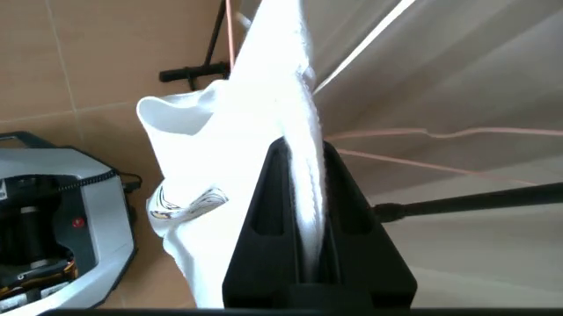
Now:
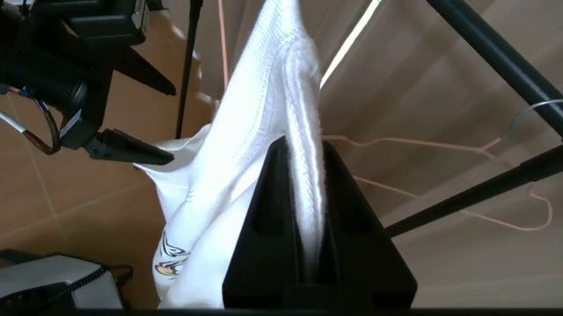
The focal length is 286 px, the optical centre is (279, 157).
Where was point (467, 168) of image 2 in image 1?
[533, 159]
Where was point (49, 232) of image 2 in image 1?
[67, 125]
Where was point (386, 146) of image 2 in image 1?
[440, 112]
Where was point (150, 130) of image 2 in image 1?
[182, 43]
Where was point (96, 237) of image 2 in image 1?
[111, 141]
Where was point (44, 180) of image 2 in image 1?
[67, 71]
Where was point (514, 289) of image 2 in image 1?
[532, 297]
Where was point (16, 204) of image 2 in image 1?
[38, 90]
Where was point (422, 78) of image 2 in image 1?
[521, 36]
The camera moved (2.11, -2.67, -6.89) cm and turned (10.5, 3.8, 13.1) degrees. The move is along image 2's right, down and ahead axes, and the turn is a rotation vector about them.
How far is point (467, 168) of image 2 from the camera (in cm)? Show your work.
In image 1: (533, 159)
Lens distortion: too large to triangulate
Depth: about 59.8 cm
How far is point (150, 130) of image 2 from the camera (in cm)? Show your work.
In image 1: (182, 43)
Lens distortion: small
Without the rotation = (182, 43) rotated by (-10.5, -3.8, -13.1) degrees = (148, 124)
Parallax in y = 124 - 130 = -6 px, too small to triangulate
Depth: about 131.6 cm
